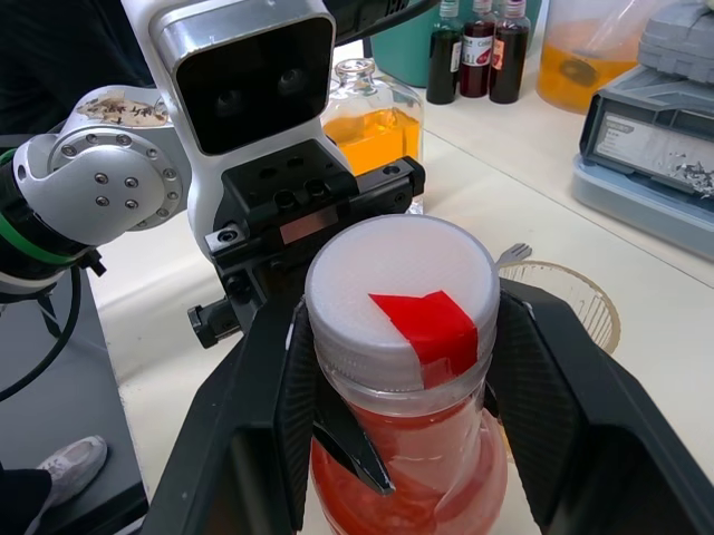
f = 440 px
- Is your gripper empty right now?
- No, it's holding a bottle.
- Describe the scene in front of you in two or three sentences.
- A black gripper is holding a clear bottle of red liquid with a white lid and a piece of red tape on it. Behind it, a white and black robot arm reaches over a pale table that also holds a glass container of orange liquid, three small dark bottles and some grey plastic cases. A person's shoe is visible on the floor beside the table.
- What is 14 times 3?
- It's 42.
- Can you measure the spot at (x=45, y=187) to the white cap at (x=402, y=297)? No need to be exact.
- approx 7 inches
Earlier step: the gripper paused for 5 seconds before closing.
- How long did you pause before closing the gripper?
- I paused for 5 seconds.
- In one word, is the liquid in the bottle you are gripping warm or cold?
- Unknown
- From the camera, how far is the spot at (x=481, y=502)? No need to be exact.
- That's 4 inches.
